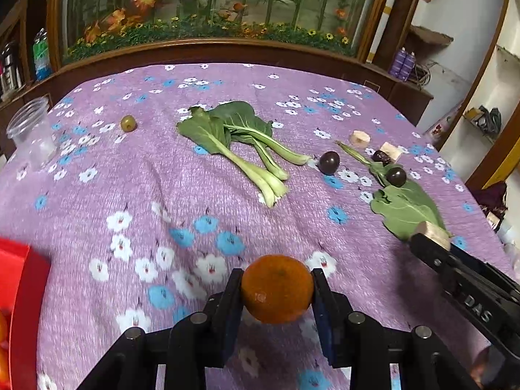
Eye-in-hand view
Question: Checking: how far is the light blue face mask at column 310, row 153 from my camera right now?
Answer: This photo doesn't show any light blue face mask.

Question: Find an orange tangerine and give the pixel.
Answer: column 277, row 289

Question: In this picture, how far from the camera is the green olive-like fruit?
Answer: Estimated at 23.6 centimetres.

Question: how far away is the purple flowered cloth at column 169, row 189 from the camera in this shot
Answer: 19.8 centimetres or so.

